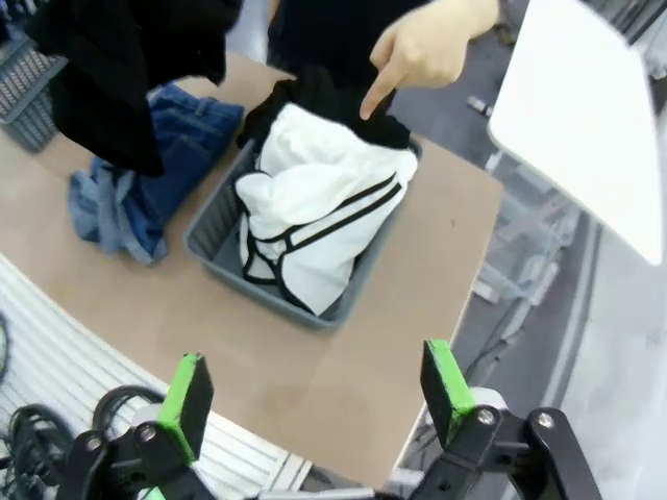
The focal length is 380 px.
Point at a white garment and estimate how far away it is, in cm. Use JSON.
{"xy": [325, 188], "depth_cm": 46.7}
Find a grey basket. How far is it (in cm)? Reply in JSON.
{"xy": [212, 234], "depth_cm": 51.4}
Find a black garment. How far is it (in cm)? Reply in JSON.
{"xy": [126, 47], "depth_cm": 28.0}
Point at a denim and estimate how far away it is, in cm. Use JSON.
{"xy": [121, 208], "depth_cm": 49.0}
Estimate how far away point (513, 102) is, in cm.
78.6
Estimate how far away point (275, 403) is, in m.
0.513
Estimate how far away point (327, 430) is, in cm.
51.1
